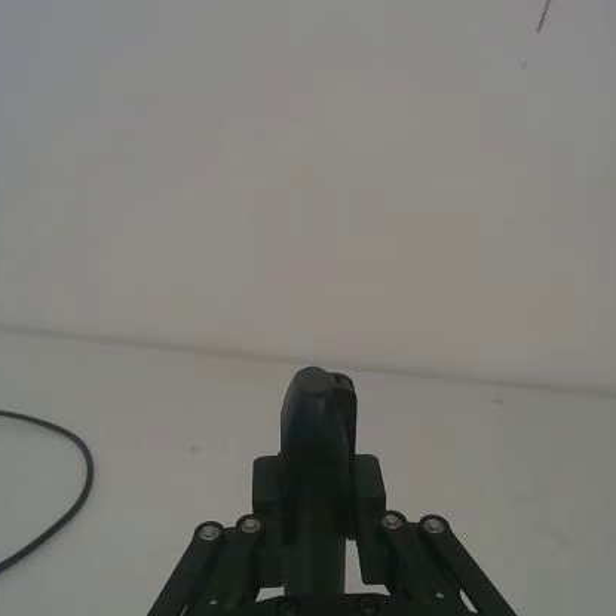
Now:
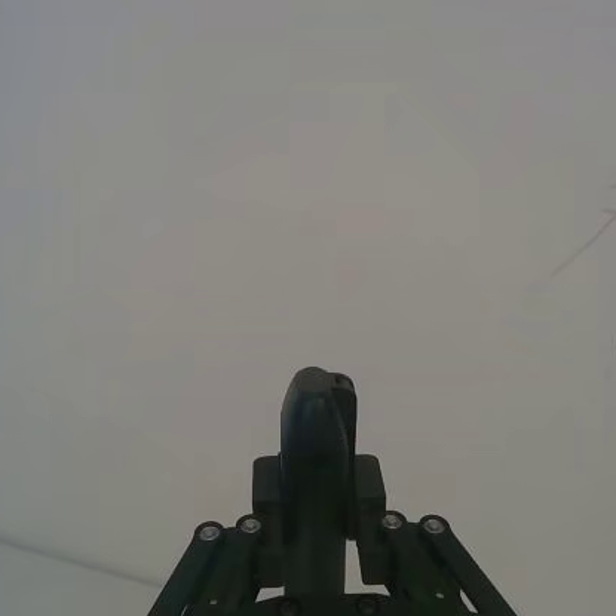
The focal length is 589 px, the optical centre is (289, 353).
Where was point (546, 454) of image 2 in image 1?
[459, 156]
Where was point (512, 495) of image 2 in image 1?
[425, 201]
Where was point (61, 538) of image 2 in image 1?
out of view
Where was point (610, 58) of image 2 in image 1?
out of view
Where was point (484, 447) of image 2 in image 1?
[399, 153]
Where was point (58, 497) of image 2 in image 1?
out of view
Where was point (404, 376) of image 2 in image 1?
[317, 80]
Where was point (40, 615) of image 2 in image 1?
out of view
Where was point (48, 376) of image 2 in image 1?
out of view
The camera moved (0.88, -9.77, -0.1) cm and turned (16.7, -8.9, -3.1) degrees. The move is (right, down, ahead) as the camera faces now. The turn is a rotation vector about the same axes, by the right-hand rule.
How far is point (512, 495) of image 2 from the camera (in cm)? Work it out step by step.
Match in image 1: (425, 201)
Lens distortion: small
Without the rotation = (425, 201) rotated by (-16.7, 8.9, 3.1) degrees = (524, 383)
Parallax in y = 383 - 495 = -112 px
Pixels from centre = 383 - 353 = 30 px
Depth = (focal length · move down - pixels from centre · move ahead) / parallax = (589 · (-9.77) - 30 · (-0.1)) / (-112) = (-5754.53 - (-3)) / (-112) = -5751.53 / (-112) = 51.4 cm
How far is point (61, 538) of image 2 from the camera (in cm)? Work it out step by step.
Match in image 1: out of view, so can't triangulate
Depth by eye ≈ 70.8 cm
